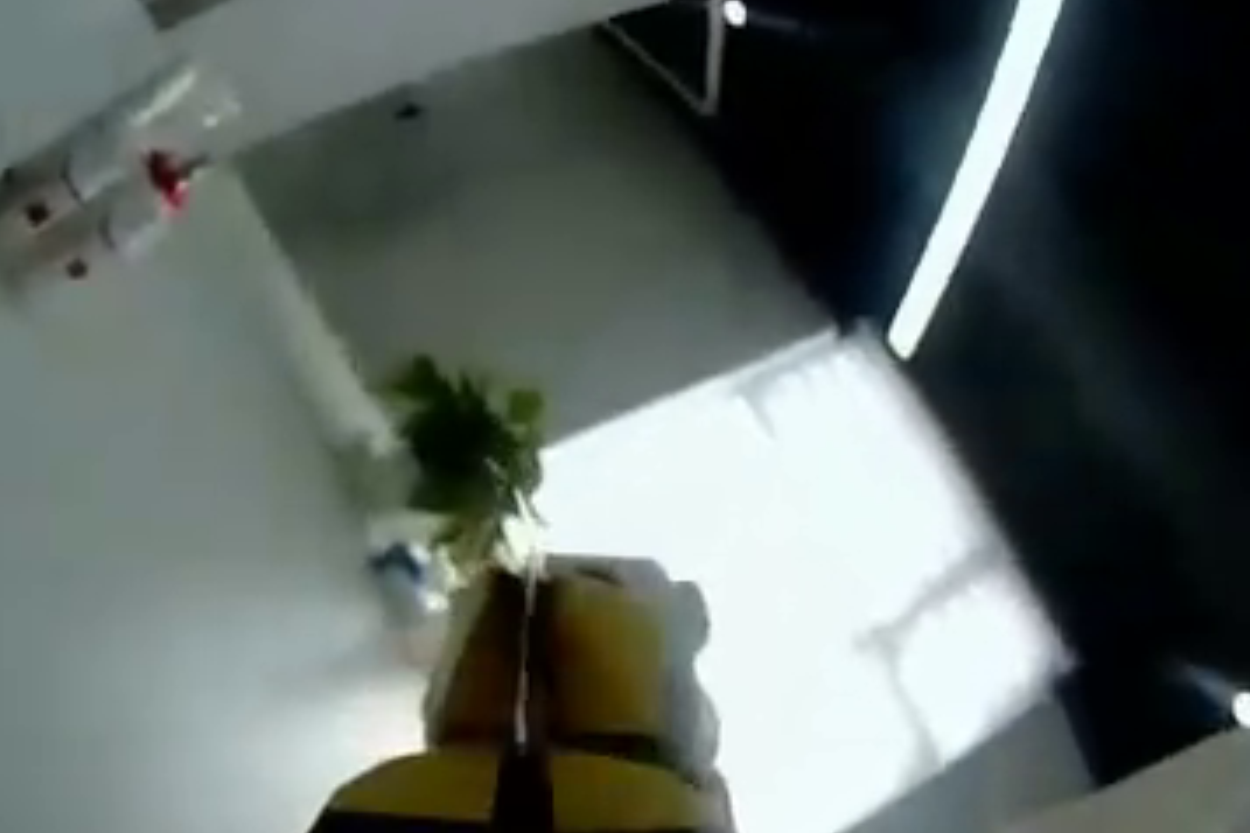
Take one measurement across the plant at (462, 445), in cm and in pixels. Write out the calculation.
Actual size ≈ 34.8 cm
Opposite edges: (456, 568), (467, 372)
Size in pixels = √((467 − 456)² + (568 − 372)²) = 196 px
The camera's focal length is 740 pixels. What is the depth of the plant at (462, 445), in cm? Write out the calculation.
Distance from the camera = focal length × actual size ÷ size in pixels = 740 × 34.8 ÷ 196 = 131.4 cm
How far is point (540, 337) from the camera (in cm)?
297.2
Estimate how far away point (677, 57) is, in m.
3.402
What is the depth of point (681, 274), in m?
3.070
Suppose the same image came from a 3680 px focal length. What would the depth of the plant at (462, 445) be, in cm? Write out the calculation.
Distance from the camera = focal length × actual size ÷ size in pixels = 3680 × 34.8 ÷ 196 = 653.4 cm
